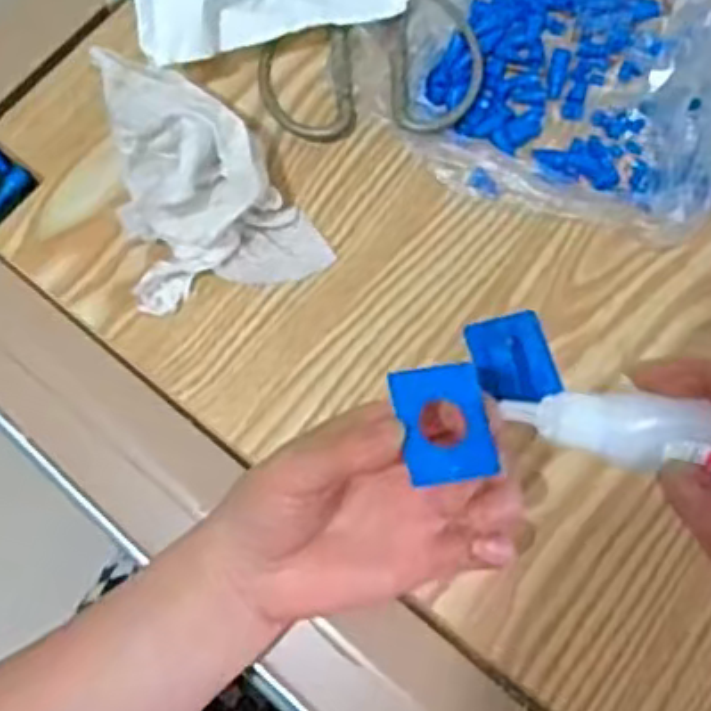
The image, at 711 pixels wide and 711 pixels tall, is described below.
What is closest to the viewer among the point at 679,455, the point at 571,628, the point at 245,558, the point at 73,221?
the point at 679,455

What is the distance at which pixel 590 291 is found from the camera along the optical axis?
50.1 centimetres

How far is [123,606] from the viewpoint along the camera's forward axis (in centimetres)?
42.4

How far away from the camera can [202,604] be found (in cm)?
41.4

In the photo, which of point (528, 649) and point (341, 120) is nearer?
point (528, 649)

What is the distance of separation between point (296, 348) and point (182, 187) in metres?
0.092

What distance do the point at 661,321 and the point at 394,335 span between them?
12.4cm

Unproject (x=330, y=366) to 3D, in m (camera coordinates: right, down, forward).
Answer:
(-0.012, 0.005, 0.483)

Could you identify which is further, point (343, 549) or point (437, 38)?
point (437, 38)

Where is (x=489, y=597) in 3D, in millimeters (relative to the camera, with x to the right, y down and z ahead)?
(55, 100, 452)

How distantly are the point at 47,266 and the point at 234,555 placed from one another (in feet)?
0.575

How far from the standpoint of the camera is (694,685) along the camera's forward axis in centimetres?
44.8

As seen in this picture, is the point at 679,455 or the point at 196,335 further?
the point at 196,335

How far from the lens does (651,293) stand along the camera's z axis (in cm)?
50.3

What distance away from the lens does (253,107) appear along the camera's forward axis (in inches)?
20.64

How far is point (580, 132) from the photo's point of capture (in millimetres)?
526

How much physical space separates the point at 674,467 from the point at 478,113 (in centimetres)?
24.9

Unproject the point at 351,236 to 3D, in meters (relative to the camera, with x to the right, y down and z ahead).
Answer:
(-0.002, -0.057, 0.504)

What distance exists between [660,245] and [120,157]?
262 millimetres

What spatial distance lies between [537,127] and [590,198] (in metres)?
0.045

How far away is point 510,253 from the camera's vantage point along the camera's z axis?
0.504 m

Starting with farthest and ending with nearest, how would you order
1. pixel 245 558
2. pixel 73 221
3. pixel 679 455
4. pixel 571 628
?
pixel 73 221 > pixel 571 628 > pixel 245 558 > pixel 679 455

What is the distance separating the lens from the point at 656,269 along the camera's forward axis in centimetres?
50.5
